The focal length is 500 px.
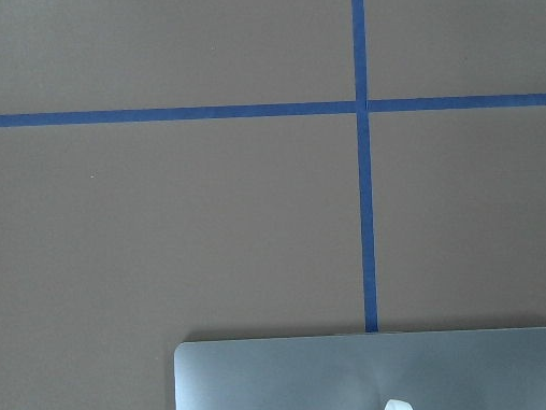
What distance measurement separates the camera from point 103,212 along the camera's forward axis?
16.14 inches

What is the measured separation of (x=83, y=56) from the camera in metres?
0.413

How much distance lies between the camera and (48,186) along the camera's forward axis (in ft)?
1.353

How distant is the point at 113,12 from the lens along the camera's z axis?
41.2 centimetres

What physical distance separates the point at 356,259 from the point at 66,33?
301 millimetres

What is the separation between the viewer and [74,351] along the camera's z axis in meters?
0.408

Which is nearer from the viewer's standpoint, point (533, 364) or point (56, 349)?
point (533, 364)

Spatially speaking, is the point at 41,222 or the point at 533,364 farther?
the point at 41,222

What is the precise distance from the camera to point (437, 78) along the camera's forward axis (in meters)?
0.400

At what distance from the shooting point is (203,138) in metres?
0.408

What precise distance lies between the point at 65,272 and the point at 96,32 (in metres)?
0.198

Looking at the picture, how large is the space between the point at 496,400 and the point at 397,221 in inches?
6.20

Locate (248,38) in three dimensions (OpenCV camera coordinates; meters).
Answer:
(-0.020, -0.136, 0.407)

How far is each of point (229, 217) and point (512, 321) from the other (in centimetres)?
24.1

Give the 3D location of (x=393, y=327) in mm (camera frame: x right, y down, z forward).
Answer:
(97, 98, 398)

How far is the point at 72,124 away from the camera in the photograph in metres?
0.412

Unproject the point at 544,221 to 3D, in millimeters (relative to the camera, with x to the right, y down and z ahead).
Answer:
(218, 13, 394)

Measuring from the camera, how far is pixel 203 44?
40.9cm

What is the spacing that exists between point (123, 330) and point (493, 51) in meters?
0.376

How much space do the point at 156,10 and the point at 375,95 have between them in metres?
0.193
